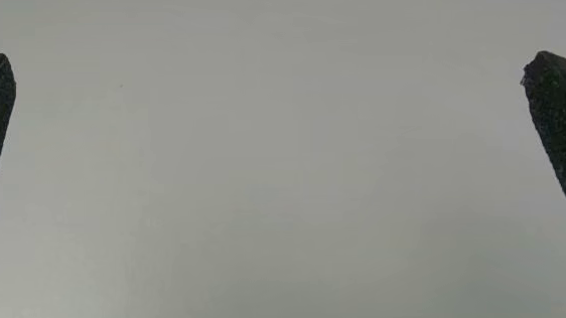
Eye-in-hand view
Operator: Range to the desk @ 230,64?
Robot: Approx. 330 millimetres.
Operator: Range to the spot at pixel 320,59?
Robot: Approx. 336 millimetres.
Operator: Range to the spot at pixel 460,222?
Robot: Approx. 268 millimetres.
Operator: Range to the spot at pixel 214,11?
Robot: Approx. 361 millimetres.
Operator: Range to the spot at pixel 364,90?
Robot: Approx. 321 millimetres.
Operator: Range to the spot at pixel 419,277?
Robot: Approx. 249 millimetres.
